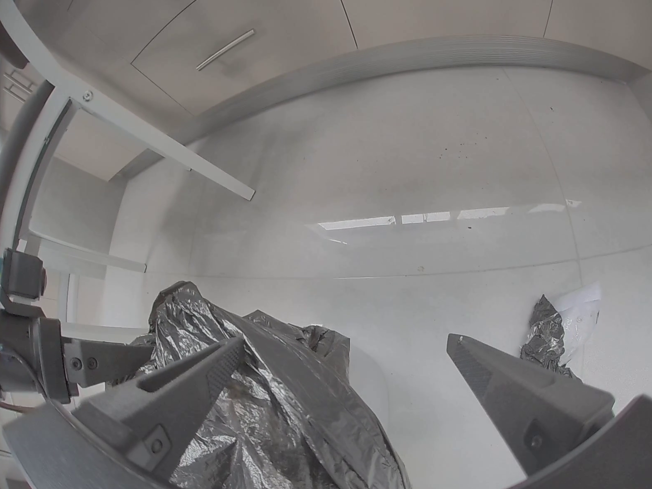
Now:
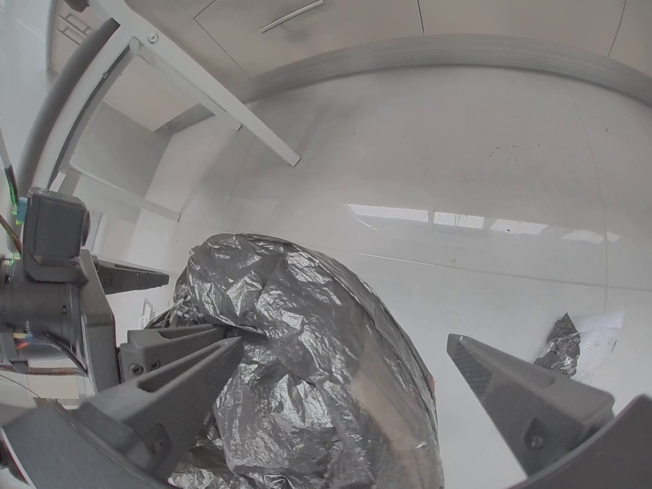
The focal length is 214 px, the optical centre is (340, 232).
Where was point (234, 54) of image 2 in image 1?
[175, 95]
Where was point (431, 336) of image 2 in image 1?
[416, 343]
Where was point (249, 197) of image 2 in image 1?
[211, 237]
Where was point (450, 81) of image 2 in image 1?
[390, 89]
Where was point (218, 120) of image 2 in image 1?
[169, 162]
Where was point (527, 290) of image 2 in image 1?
[500, 277]
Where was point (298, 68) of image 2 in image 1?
[241, 99]
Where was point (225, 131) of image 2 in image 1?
[178, 172]
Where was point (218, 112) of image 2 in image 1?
[166, 156]
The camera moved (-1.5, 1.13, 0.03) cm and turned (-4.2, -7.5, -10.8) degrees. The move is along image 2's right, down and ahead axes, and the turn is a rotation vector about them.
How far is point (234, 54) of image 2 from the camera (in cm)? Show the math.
Same point in image 1: (175, 95)
Lens distortion: too large to triangulate
Depth ≈ 40.8 cm
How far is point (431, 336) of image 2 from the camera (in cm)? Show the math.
Same point in image 1: (416, 343)
Lens distortion: too large to triangulate
Depth ≈ 27.9 cm
